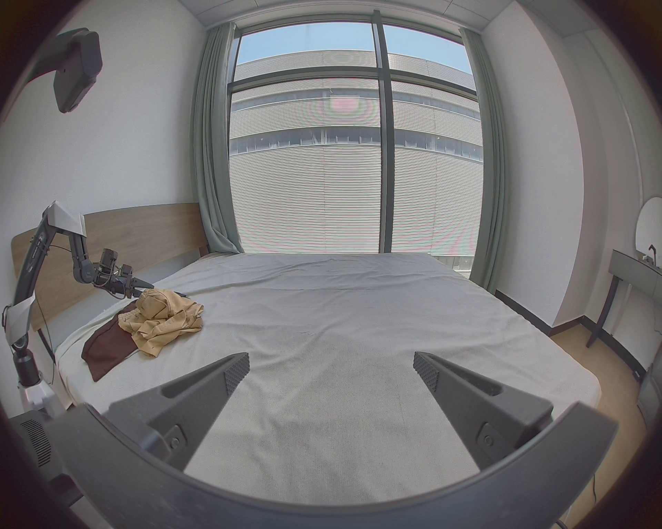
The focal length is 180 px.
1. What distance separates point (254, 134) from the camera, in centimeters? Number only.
126.3
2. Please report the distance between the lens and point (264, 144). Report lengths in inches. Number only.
51.0
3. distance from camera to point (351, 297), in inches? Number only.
29.2
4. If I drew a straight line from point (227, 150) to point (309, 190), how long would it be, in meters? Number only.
0.794
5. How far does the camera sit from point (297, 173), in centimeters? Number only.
138.1
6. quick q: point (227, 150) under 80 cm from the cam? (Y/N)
N
